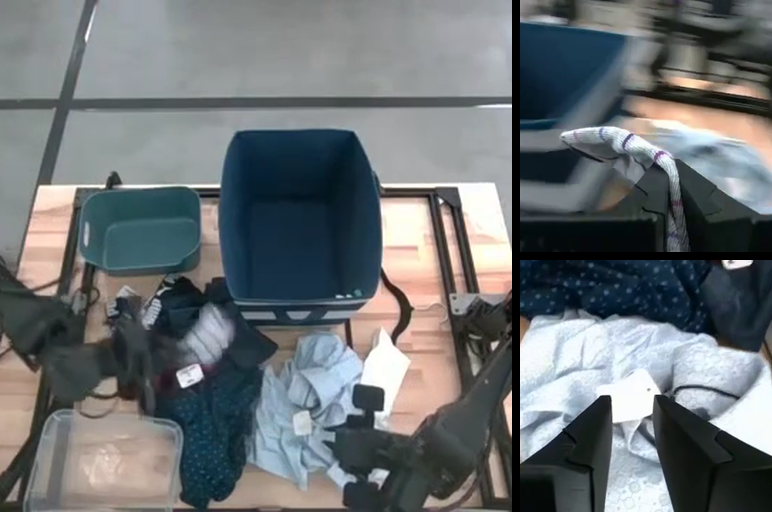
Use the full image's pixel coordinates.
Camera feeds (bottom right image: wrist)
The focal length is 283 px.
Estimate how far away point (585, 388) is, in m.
0.26
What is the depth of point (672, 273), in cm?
26.4
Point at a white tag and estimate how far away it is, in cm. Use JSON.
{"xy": [626, 393], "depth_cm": 22.3}
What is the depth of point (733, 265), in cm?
34.5
